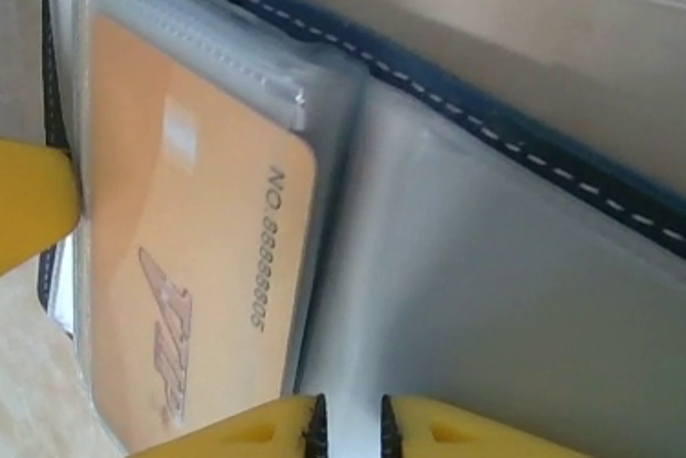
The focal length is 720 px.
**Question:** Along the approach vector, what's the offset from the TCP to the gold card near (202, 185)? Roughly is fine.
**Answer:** 24 mm

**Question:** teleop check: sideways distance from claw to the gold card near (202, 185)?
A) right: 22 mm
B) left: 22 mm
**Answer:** B) left: 22 mm

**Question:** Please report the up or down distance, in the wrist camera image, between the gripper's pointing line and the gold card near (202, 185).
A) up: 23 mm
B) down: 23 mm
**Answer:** A) up: 23 mm

